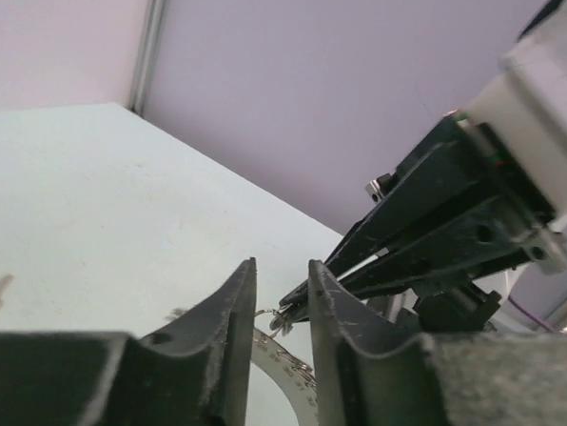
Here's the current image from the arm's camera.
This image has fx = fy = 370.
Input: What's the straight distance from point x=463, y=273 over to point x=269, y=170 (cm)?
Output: 68.8 cm
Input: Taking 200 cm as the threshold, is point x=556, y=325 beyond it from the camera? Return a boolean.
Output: false
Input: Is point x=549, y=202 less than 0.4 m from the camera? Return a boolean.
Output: true
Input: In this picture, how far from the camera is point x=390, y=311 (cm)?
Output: 54.4 cm
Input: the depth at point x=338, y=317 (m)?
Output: 0.086 m
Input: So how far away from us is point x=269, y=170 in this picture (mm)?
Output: 850 mm
